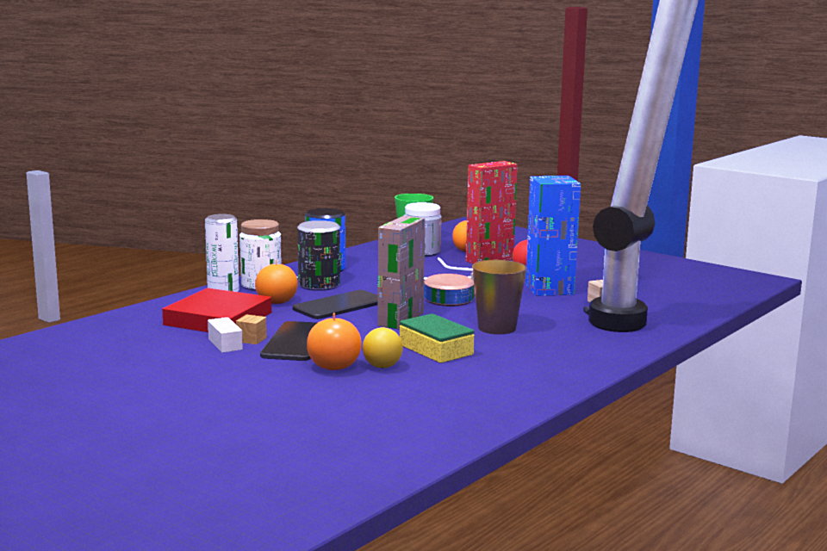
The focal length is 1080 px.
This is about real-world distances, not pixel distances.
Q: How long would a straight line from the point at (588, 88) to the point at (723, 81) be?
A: Just about 0.58 m.
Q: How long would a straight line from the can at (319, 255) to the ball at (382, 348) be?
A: Just about 0.41 m.
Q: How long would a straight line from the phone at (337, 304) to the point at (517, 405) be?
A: Just about 0.48 m.
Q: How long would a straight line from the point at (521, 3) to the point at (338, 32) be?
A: Just about 0.86 m.
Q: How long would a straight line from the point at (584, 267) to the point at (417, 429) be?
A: Just about 0.83 m.
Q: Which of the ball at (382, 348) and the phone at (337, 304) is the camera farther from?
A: I'd go with the phone.
